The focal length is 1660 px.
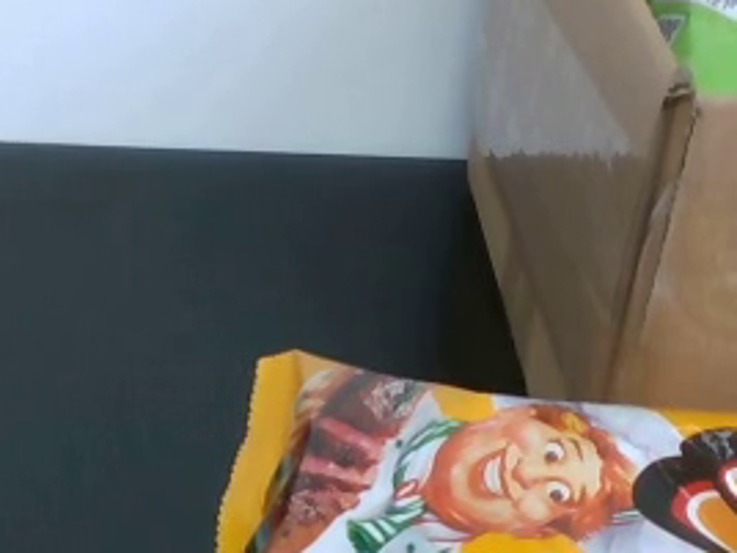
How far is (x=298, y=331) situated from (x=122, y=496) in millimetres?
102

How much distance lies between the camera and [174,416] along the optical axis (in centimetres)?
51.7

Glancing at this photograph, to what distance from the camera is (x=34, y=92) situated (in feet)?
2.08

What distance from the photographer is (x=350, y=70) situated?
64.3 cm

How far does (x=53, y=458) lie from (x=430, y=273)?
0.533 ft

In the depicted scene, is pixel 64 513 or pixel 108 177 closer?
pixel 64 513

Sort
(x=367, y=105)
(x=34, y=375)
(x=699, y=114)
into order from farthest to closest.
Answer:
(x=367, y=105)
(x=34, y=375)
(x=699, y=114)

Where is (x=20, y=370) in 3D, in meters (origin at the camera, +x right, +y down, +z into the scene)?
(-0.112, 0.030, 0.530)

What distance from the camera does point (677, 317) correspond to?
0.43m

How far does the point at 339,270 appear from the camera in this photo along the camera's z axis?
59.1 centimetres

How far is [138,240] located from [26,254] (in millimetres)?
41

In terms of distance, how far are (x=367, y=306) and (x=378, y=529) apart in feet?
0.62

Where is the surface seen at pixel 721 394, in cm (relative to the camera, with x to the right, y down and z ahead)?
(9.2, 3.1, 44.4)

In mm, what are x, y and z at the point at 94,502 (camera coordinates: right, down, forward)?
(-80, 66, 481)

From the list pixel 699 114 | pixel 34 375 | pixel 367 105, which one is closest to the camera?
pixel 699 114

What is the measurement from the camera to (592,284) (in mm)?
463

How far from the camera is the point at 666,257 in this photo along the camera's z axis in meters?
0.42

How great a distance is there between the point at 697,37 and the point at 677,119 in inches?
2.86

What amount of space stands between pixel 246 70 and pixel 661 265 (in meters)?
0.26

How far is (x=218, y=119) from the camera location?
25.59 inches

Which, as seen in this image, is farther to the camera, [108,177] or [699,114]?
[108,177]

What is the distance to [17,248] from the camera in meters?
0.59

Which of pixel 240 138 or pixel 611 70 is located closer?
pixel 611 70
